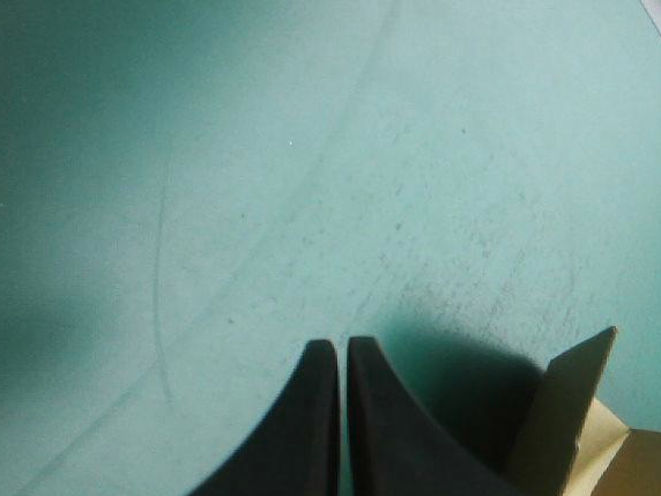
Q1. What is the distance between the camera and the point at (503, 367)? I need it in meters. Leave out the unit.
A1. 0.362

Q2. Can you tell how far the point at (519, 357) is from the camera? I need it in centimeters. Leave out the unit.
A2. 37.0

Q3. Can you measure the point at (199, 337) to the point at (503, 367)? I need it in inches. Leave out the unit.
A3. 7.8

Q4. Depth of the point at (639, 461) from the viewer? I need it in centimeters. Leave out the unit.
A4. 35.7

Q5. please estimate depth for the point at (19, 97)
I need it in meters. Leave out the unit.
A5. 0.228

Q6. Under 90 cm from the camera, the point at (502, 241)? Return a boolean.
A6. true

